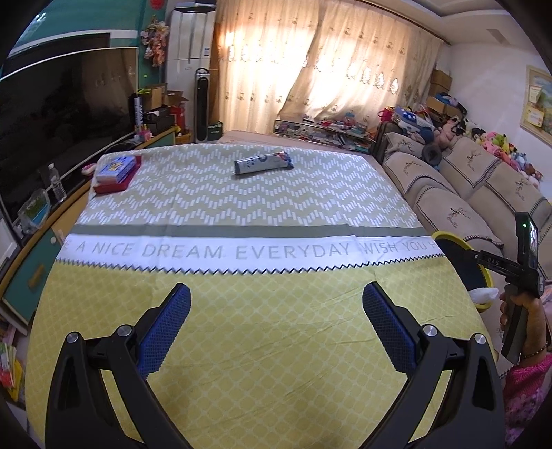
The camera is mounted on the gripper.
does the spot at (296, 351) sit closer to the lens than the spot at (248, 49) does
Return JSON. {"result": true}
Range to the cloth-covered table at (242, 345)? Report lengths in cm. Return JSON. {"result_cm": 15.5}
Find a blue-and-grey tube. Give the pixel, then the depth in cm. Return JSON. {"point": [262, 162], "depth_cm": 37.0}
